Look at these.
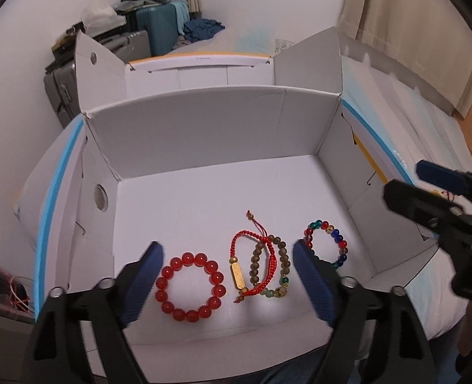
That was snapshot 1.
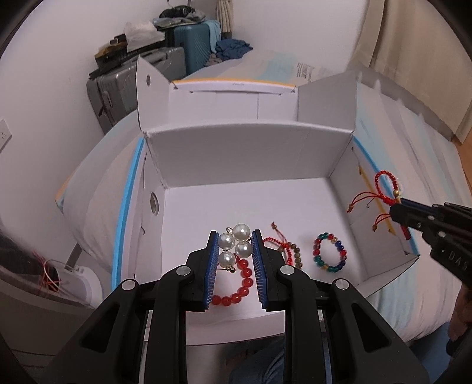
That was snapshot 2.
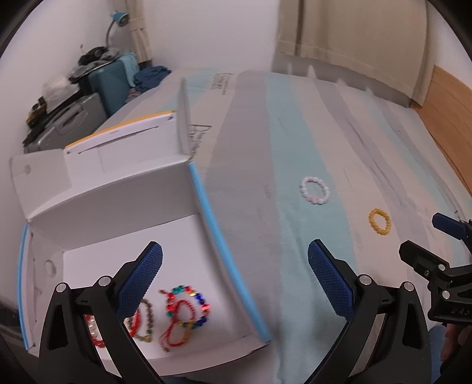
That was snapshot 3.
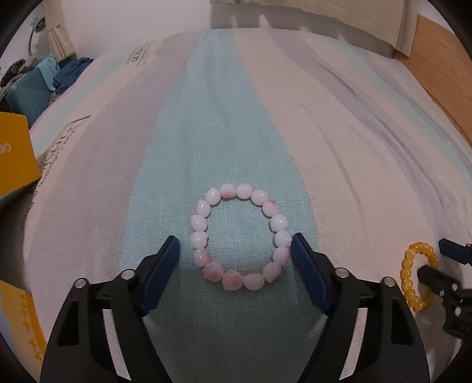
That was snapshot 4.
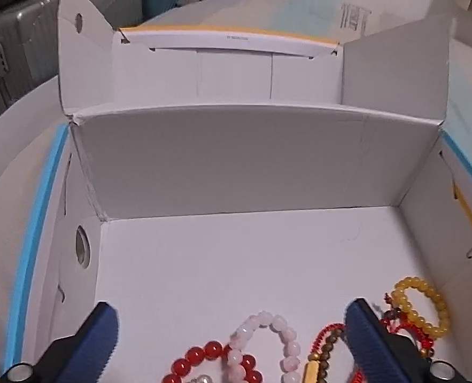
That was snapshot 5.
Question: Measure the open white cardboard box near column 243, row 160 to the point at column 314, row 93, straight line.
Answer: 26.5 cm.

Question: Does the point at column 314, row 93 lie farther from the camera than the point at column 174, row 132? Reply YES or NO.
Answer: YES.

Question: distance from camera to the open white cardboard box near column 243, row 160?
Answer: 27.7 cm.

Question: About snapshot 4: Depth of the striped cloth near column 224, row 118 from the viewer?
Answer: 19.8 cm.

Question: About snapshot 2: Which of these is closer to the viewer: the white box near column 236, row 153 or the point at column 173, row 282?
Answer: The point at column 173, row 282.

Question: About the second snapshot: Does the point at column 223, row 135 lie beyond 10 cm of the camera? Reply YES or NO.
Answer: YES.

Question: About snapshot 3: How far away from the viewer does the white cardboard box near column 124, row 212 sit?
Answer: 25.0 cm.

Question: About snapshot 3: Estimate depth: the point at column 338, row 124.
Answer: 59.9 cm.

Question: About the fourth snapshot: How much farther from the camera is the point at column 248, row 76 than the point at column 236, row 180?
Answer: 14.0 cm.

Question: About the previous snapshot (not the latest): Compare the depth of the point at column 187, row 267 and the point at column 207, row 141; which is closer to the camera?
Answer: The point at column 187, row 267.

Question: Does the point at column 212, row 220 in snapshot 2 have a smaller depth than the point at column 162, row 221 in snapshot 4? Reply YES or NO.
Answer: NO.

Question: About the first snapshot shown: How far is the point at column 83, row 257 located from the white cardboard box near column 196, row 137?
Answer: 18.8 cm.

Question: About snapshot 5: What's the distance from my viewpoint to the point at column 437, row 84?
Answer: 28.1 cm.

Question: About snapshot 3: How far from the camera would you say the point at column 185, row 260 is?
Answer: 26.4 cm.

